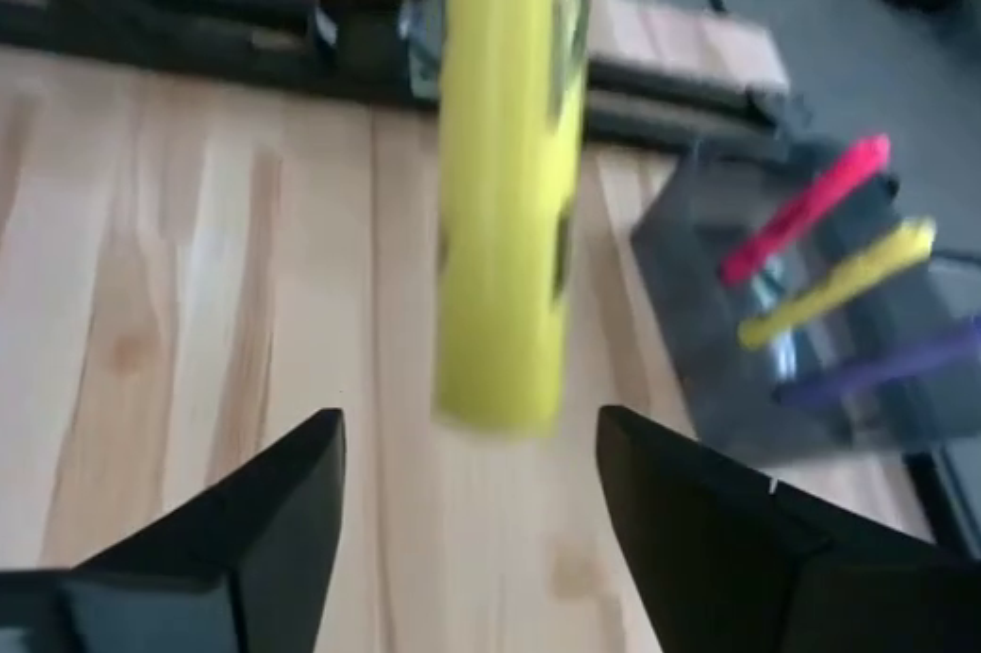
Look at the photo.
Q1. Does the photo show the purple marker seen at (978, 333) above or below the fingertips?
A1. above

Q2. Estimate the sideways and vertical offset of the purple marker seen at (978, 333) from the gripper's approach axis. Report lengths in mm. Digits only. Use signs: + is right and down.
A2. [+252, +45]

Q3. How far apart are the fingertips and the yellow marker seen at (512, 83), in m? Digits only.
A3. 0.062

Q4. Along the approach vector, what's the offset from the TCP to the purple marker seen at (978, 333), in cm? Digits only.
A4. 17.6

